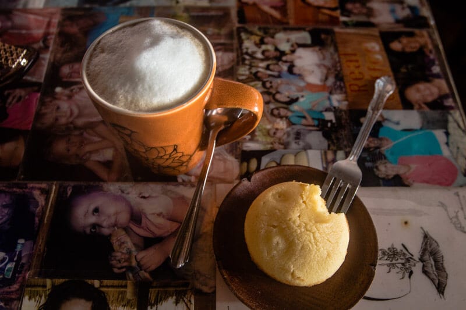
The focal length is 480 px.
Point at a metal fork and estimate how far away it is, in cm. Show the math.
Location: (349, 166)
Endpoints: (330, 210), (388, 77)
Size in the image = sqrt((388 - 330)^2 + (210 - 77)^2) = 145 px
Actual size ≈ 12.2 cm
Distance = focal length * actual size / size in the image = 480 * 12.2 / 145 = 40.4 cm
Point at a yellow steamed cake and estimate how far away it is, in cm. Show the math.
Location: (295, 235)
Endpoints: (258, 196), (334, 272)
Size in the image = sqrt((334 - 258)^2 + (272 - 196)^2) = 107 px
Actual size ≈ 7.6 cm
Distance = focal length * actual size / size in the image = 480 * 7.6 / 107 = 34.1 cm
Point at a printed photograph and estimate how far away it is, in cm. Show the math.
Location: (126, 235)
Endpoints: (44, 232), (210, 239)
Size in the image = sqrt((210 - 44)^2 + (239 - 232)^2) = 166 px
Actual size ≈ 13.5 cm
Distance = focal length * actual size / size in the image = 480 * 13.5 / 166 = 39.0 cm
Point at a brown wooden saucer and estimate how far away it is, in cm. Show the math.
Location: (271, 288)
Endpoints: (214, 224), (371, 278)
Size in the image = sqrt((371 - 214)^2 + (278 - 224)^2) = 166 px
Actual size ≈ 12.1 cm
Distance = focal length * actual size / size in the image = 480 * 12.1 / 166 = 35.0 cm
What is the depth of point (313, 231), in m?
0.335
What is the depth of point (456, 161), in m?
0.429
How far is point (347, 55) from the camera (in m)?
0.490
